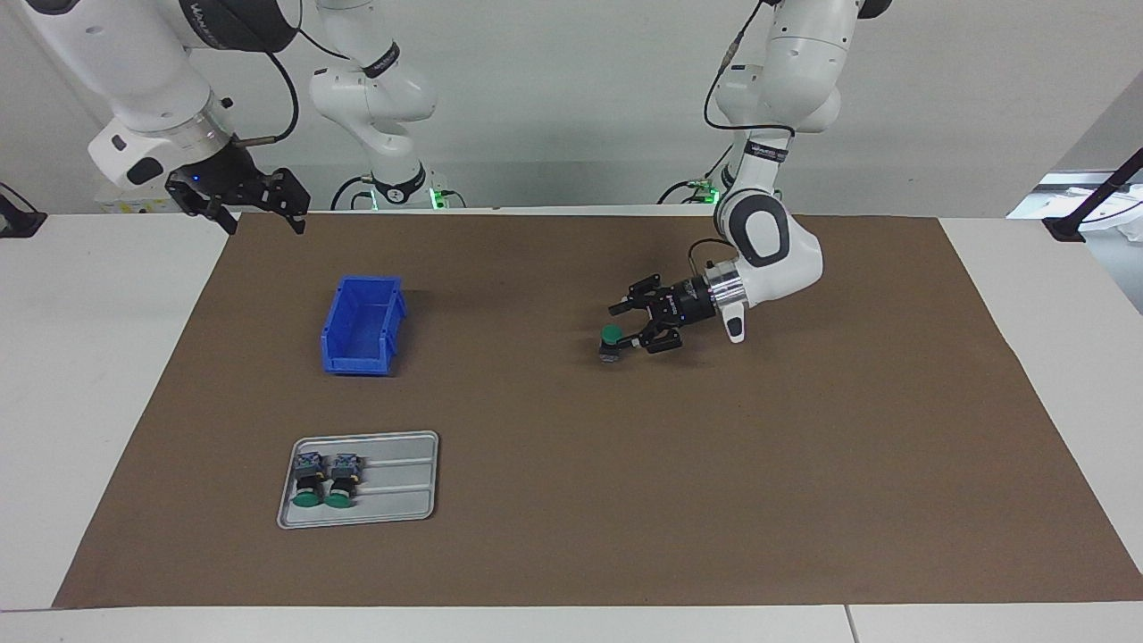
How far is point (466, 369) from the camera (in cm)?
100.7
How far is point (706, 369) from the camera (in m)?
1.016
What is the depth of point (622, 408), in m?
0.967
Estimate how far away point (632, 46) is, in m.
1.564
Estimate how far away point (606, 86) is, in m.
1.672
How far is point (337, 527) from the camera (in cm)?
83.9
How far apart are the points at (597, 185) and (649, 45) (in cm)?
52.3
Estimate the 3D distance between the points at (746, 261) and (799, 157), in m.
1.283
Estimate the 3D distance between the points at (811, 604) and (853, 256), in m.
0.725
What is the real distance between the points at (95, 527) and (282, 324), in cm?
41.3
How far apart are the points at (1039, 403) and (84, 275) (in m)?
1.854
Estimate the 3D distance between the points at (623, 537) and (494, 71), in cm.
134.9
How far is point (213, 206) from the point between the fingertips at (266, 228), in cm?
7.6
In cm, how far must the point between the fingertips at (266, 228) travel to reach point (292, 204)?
9.2
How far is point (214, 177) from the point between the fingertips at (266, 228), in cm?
14.3
